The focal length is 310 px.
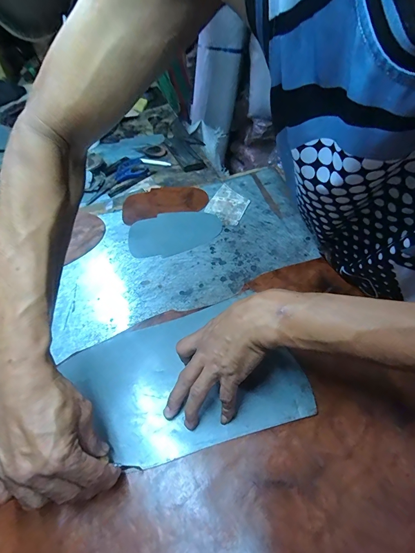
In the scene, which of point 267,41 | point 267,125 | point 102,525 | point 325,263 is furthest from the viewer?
point 267,125

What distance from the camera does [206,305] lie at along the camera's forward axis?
44.6 cm

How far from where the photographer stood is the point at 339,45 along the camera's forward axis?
0.618ft

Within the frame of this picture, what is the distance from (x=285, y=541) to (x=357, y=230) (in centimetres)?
31.8

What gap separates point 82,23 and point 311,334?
30.7cm

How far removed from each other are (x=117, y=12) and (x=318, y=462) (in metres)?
0.43

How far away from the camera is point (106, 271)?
50.6 cm

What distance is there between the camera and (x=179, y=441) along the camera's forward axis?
33.5 cm

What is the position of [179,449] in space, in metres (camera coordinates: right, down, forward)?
(-0.031, 0.187, 0.329)

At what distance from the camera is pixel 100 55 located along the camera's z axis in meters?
0.24

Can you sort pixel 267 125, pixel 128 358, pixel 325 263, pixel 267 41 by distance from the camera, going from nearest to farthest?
pixel 267 41 < pixel 128 358 < pixel 325 263 < pixel 267 125

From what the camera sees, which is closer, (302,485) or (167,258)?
(302,485)

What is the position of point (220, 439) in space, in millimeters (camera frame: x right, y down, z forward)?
(14, 178, 333)

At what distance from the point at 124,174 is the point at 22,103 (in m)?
0.52

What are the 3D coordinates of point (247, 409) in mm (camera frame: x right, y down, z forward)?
(46, 153, 350)

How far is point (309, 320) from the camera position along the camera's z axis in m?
0.27

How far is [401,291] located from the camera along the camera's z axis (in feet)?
1.11

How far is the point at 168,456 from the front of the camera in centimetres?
32.5

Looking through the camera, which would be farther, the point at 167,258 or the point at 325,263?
the point at 167,258

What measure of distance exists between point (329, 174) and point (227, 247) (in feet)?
0.89

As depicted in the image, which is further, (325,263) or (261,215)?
(261,215)

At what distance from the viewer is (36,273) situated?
0.27 meters

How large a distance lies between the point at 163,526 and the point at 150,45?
414 millimetres
